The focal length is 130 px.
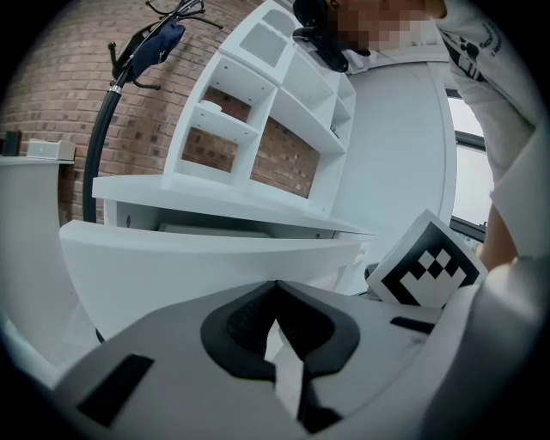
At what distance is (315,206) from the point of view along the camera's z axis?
1.08 m

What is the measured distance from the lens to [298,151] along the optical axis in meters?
1.01

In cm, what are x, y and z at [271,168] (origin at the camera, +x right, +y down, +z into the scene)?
(-1.6, -35.0, 91.4)

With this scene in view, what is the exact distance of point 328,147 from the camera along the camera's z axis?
2.968 feet

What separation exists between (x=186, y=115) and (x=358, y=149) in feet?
4.55

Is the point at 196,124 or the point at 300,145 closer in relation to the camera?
the point at 196,124

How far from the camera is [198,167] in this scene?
0.57 m

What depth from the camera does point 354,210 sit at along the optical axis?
43.19 inches

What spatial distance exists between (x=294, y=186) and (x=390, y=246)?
939mm

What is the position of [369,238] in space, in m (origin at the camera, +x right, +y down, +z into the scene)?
(0.491, 0.110, 0.590)

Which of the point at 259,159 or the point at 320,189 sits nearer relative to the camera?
the point at 259,159

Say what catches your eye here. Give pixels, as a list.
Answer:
- brick wall (52,94)

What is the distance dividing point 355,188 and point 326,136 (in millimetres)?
599

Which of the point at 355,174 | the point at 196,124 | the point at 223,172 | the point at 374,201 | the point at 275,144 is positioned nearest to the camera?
the point at 196,124

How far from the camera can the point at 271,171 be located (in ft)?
3.02

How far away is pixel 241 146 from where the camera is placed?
1.965 ft

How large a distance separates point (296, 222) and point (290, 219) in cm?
1.3

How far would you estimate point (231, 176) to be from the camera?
0.65 meters
